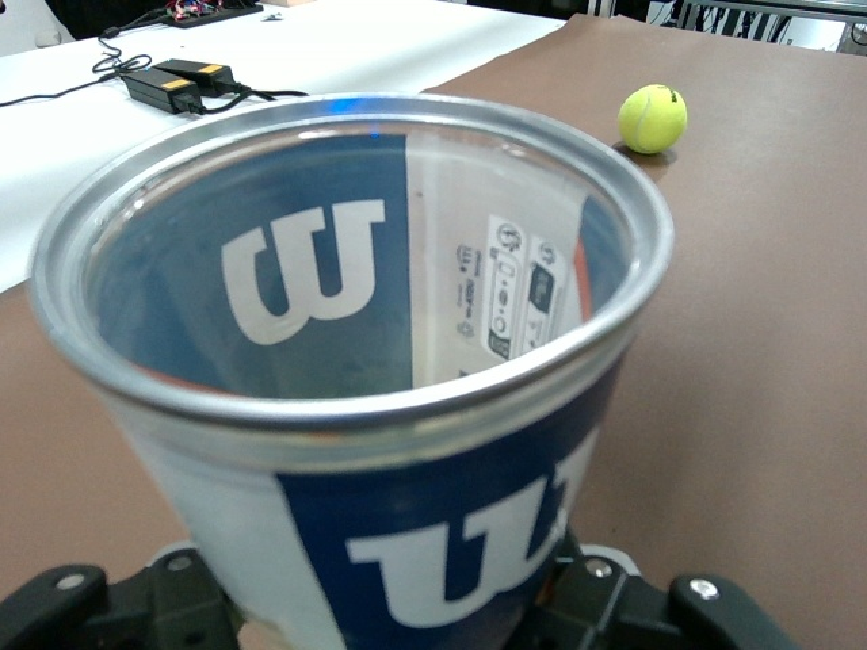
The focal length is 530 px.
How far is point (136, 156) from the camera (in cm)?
10.6
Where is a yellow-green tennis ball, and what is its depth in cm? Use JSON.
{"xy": [653, 118], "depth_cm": 52.3}
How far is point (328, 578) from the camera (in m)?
0.076
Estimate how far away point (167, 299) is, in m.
0.113
